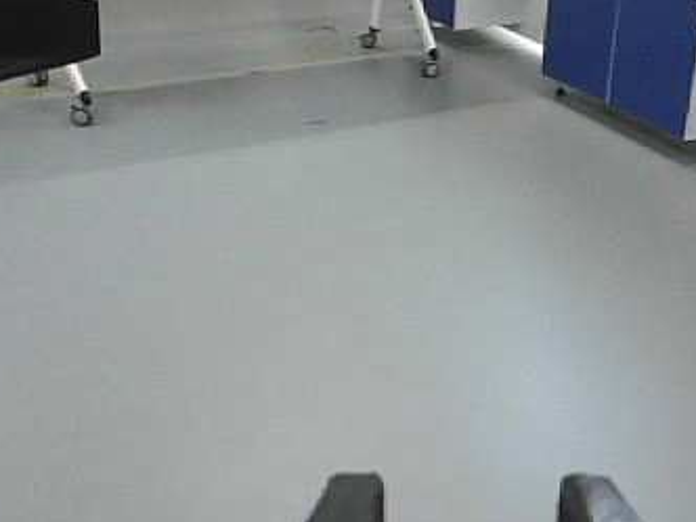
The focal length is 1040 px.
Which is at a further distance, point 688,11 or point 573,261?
point 688,11

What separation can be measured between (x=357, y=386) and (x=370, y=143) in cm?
141.3

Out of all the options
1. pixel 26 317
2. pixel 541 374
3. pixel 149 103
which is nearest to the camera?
pixel 541 374

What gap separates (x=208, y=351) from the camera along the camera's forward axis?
2152 millimetres

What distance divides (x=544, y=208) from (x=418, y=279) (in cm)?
57.8

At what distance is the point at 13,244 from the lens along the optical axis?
103.38 inches

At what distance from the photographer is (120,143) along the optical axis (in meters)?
3.271

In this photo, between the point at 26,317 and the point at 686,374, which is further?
the point at 26,317

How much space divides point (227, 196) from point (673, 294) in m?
1.245

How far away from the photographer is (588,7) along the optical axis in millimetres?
3395

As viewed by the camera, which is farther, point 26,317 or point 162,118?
point 162,118

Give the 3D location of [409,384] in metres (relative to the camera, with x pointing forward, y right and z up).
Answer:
(2.030, 0.122, -0.245)

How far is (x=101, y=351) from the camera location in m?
2.156

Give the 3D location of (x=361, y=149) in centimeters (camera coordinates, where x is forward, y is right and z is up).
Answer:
(325.3, 4.5, 34.8)

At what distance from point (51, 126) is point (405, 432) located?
1972 mm

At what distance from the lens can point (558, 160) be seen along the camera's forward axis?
317.5 cm

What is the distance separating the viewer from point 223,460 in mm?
1820

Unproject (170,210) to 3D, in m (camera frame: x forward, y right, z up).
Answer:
(2.812, -0.462, 0.132)

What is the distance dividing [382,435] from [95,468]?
494mm

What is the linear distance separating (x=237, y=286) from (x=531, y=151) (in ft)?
4.086

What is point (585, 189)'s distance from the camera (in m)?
2.967

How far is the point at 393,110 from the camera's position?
362.3 cm

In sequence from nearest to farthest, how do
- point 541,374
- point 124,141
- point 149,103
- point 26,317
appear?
point 541,374 < point 26,317 < point 124,141 < point 149,103
